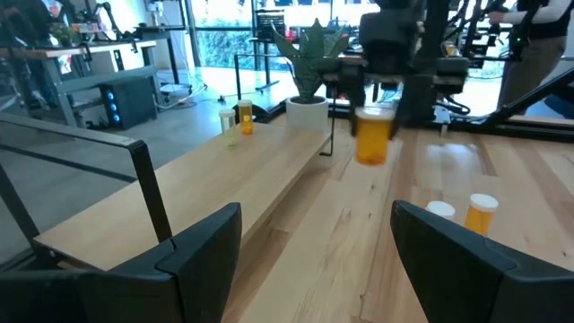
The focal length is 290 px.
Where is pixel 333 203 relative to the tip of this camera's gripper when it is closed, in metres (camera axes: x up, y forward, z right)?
(-0.037, 0.313, 0.053)

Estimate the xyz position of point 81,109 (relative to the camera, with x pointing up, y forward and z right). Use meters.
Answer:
(0.572, 2.977, -2.162)

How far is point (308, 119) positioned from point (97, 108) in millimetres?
3341

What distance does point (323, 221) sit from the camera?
0.386 metres

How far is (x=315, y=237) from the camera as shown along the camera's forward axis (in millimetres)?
359

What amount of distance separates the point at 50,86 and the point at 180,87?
1.567 meters

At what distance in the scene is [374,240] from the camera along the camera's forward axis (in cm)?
35.1

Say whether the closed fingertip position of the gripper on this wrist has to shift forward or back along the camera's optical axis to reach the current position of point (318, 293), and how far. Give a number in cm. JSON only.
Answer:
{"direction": "forward", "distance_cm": 17.4}

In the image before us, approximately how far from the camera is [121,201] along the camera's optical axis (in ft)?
1.151

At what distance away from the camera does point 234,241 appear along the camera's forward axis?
93 mm

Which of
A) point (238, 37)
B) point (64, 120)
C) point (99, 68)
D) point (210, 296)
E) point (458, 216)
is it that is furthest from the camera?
point (238, 37)

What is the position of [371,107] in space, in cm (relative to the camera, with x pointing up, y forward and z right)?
(7.1, 36.0, 10.2)

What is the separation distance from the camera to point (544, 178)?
474mm

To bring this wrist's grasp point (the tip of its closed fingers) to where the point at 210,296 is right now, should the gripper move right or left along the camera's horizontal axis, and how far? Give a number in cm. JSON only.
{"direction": "left", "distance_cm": 3.1}

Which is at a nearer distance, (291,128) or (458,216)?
(458,216)

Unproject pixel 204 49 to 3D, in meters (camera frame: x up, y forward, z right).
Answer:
(1.713, 4.328, -1.272)

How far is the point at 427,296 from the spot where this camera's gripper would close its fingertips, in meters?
0.044

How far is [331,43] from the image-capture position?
1.962 ft

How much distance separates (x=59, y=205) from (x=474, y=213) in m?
2.293

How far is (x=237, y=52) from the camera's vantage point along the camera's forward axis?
430.8 cm

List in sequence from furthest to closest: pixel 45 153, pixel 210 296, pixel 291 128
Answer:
1. pixel 45 153
2. pixel 291 128
3. pixel 210 296

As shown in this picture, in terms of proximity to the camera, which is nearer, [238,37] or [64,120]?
[64,120]

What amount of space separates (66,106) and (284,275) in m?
3.409

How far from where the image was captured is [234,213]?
0.093 m

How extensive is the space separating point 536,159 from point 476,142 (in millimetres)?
108

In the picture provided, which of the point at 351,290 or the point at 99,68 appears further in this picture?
the point at 99,68

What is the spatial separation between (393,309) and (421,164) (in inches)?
12.80
